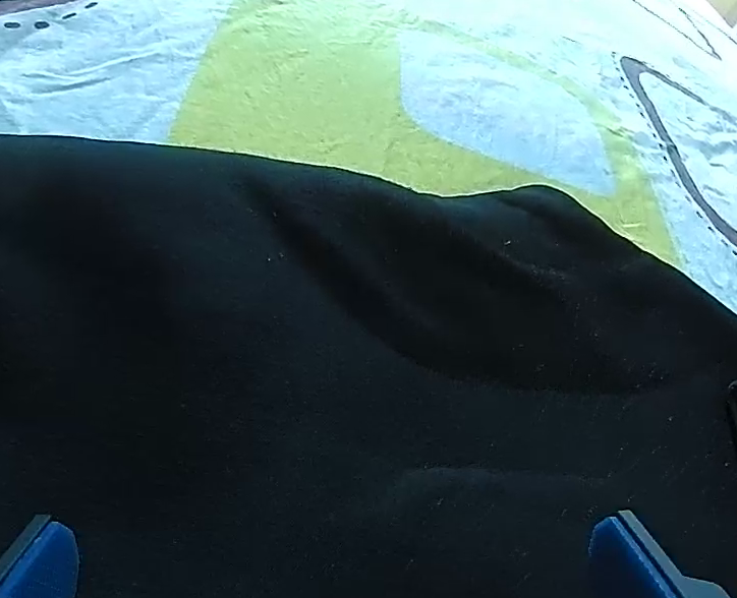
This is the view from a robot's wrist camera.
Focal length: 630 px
(1) Where along the depth axis is the surface at <685, 341>, counting from the camera in cm? Leave out the unit.
Solution: 22.1
(2) Roughly how far is the surface at <165, 417> from the surface at <409, 330> in the actual scene in cm? Leave out the unit.
Solution: 6.8
(3) Let me know the depth of the surface at <38, 302>. Answer in cm. Leave out the unit.
Solution: 12.1
(4) Is the surface at <310, 315> less than 30 cm away from where the picture was taken? True or false?
Solution: true
